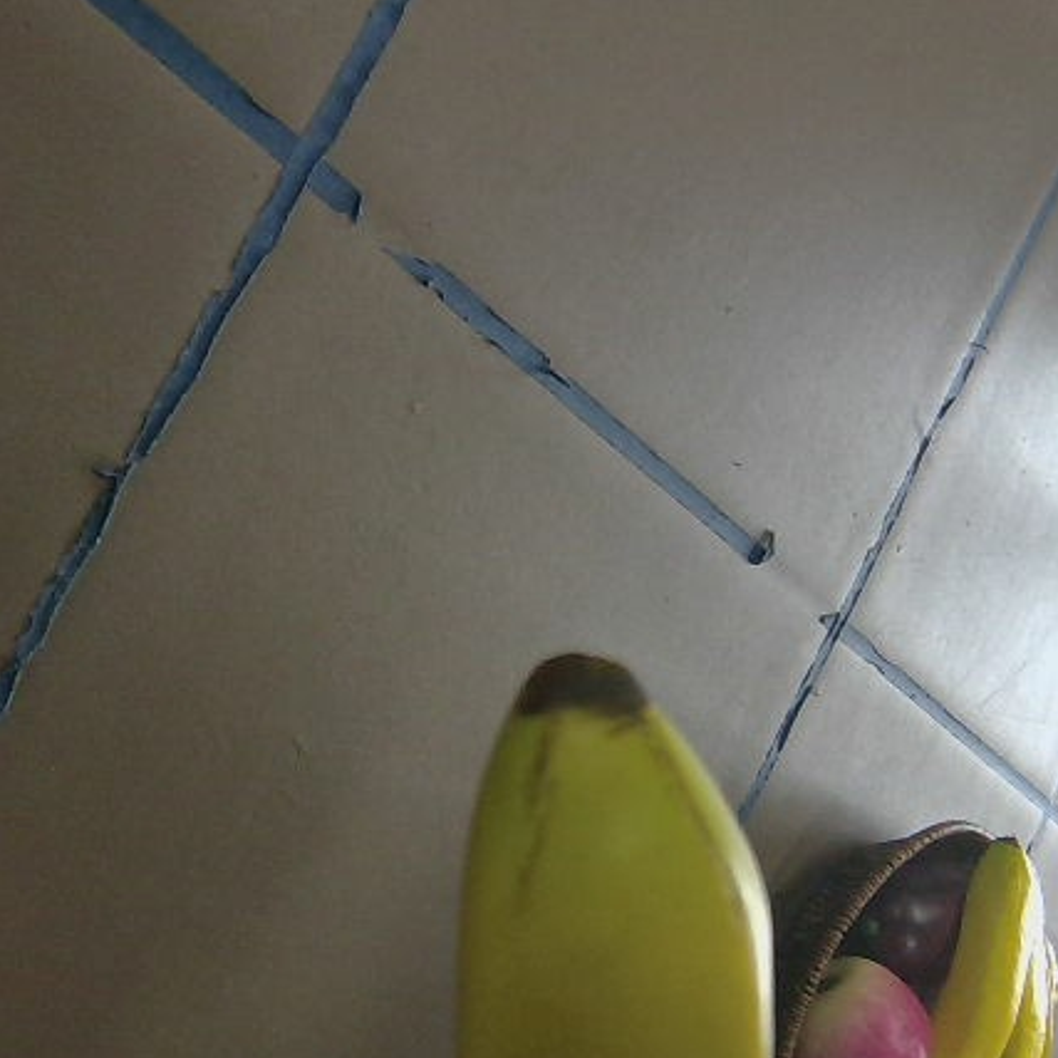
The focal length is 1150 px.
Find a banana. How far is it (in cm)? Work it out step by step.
Location: (618, 955)
Opposite edges: (464, 900), (766, 900)
Size in the image = 766 - 464 = 302 px
Real size: about 4.4 cm
Depth = focal length * real size / size in the image = 1150 * 4.4 / 302 = 16.8 cm
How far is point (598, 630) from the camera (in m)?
0.498
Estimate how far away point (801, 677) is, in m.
0.612
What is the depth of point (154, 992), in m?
0.398
